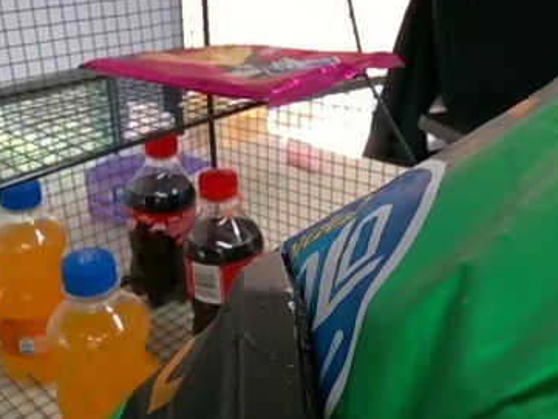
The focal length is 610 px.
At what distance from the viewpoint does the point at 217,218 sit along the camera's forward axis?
42.2cm

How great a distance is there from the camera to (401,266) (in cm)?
7.3

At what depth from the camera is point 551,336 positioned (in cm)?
5.9

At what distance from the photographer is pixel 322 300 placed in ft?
0.260

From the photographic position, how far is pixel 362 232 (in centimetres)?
8.4

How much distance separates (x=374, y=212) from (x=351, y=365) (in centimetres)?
2.6

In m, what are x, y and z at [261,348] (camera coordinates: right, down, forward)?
(-0.002, 0.016, 0.070)

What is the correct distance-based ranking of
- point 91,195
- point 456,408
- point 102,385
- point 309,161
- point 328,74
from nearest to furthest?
point 456,408 → point 102,385 → point 328,74 → point 91,195 → point 309,161

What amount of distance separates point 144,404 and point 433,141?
1267 mm

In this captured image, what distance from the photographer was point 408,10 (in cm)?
129.8

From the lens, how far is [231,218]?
1.392 ft

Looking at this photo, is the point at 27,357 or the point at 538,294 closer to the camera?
the point at 538,294

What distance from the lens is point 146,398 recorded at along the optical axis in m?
0.104

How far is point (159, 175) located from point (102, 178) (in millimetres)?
210

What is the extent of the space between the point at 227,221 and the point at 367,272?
1.151ft

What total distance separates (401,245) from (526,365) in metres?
0.022

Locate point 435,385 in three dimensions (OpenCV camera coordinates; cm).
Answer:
(1.6, 1.9, 6.5)

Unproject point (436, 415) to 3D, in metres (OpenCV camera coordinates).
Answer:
(0.016, 0.021, 0.062)

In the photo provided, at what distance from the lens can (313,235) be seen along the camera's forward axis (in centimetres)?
9.8

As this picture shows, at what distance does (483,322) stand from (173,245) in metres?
0.443

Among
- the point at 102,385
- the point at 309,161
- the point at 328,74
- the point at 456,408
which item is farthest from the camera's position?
the point at 309,161

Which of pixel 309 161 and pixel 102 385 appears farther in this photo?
pixel 309 161

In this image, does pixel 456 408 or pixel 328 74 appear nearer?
pixel 456 408
